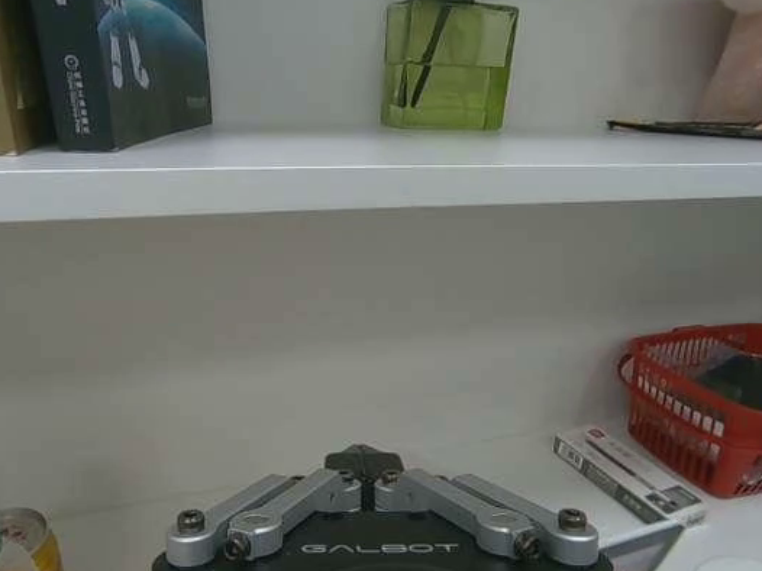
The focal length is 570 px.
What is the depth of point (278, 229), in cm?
44.7
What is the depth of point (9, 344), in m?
0.422
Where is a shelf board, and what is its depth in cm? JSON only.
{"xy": [203, 171], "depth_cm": 21.2}
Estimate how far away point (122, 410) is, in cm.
46.8
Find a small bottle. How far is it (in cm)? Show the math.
Location: (448, 41)
Endpoints: (385, 49), (511, 54)
Size in pixels = sqrt((511 - 385)^2 + (54 - 49)^2) = 126 px
Actual size ≈ 9.1 cm
Distance = focal length * actual size / size in pixels = 570 * 9.1 / 126 = 41.2 cm
